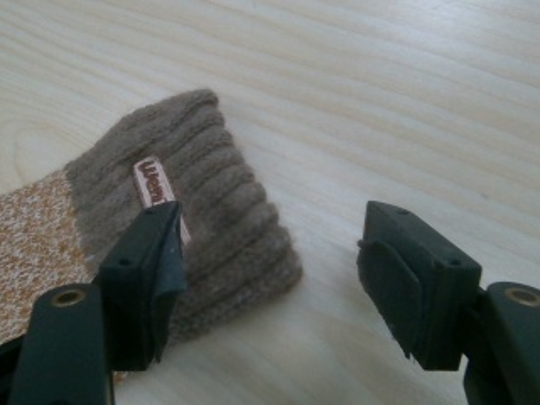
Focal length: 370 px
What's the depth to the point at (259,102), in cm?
Close to 15.1 centimetres.

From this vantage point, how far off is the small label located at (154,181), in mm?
The camera is 132 millimetres from the small label located at (154,181).

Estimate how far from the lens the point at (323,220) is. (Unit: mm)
That's 132 millimetres.

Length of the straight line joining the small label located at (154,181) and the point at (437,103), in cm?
Estimated: 11.0 centimetres.

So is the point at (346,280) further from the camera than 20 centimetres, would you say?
No

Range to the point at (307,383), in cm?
It's about 11.6 centimetres away.

